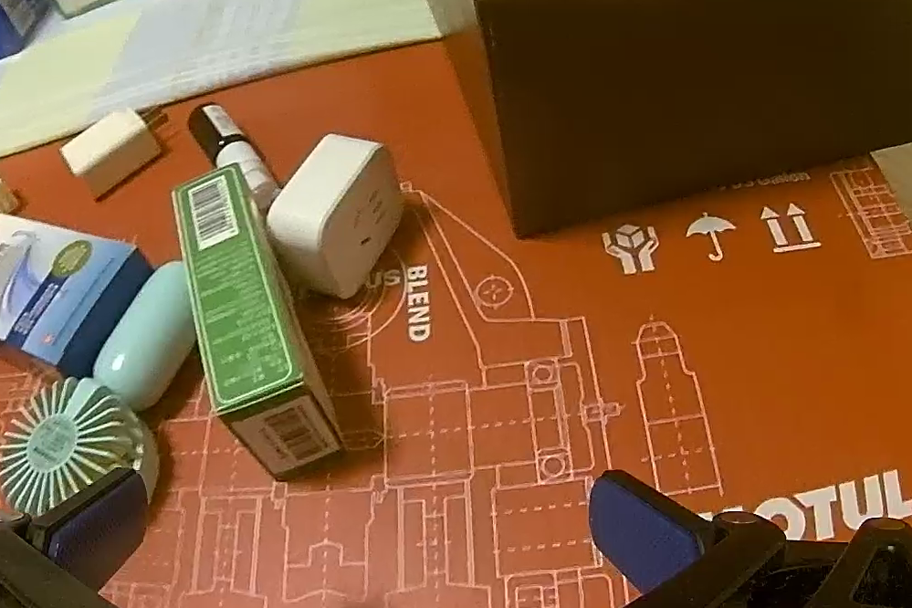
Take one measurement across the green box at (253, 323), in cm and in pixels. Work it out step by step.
Physical span ≈ 3.3 cm
Opposite edges: (199, 344), (293, 309)
Span in the image = √((293 - 199)² + (344 - 309)²) = 100 px
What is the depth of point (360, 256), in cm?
28.0
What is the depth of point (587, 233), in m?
0.276
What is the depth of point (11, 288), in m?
0.291
